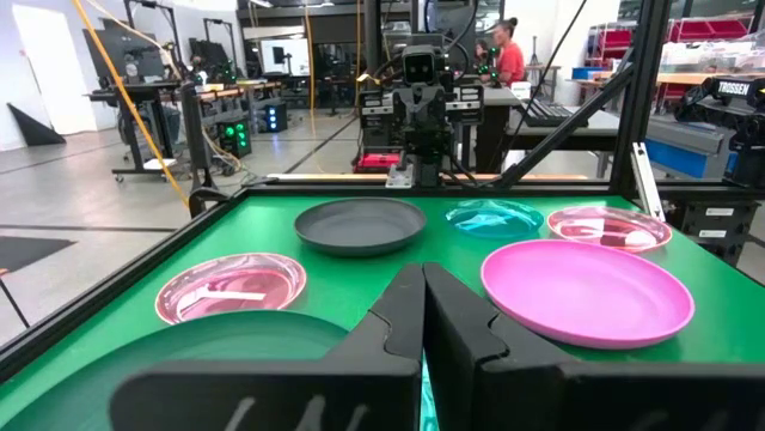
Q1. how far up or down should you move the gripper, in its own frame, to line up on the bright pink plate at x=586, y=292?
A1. down by 15.9 centimetres

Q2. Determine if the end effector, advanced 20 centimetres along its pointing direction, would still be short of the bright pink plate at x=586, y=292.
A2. yes

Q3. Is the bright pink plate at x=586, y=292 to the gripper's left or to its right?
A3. right

